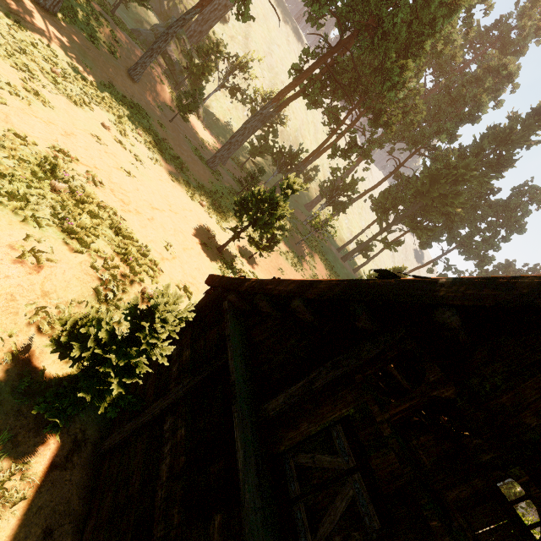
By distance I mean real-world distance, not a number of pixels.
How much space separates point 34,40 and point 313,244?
30.0m

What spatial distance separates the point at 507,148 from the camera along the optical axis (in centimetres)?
3594

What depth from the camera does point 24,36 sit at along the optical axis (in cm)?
1198

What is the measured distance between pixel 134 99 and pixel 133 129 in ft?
12.8

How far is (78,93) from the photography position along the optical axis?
1301 cm

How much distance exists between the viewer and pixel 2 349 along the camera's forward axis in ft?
16.1

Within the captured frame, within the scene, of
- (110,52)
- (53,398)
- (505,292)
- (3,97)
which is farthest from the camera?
(110,52)

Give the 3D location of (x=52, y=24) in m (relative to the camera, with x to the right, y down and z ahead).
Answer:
(-11.25, -12.69, 13.98)

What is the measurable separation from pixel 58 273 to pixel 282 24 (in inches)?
3437

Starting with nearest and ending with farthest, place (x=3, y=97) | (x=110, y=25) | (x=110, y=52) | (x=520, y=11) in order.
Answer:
(x=3, y=97) < (x=110, y=52) < (x=110, y=25) < (x=520, y=11)

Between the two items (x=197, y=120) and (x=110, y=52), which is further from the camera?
(x=197, y=120)

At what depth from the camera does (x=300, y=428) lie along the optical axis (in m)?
3.55

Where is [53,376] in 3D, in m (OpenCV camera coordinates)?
(-4.50, 2.20, 5.61)

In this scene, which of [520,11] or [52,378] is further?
[520,11]

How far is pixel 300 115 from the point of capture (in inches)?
2293

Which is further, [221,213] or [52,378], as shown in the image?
[221,213]

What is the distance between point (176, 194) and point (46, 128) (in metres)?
7.28

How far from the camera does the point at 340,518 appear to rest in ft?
9.14

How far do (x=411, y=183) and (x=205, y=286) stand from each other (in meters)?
39.1

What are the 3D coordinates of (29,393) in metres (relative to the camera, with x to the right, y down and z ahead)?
(-4.56, 2.32, 5.11)

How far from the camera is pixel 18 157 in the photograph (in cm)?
712

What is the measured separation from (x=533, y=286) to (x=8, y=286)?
7914 mm

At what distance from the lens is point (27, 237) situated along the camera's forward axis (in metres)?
5.85
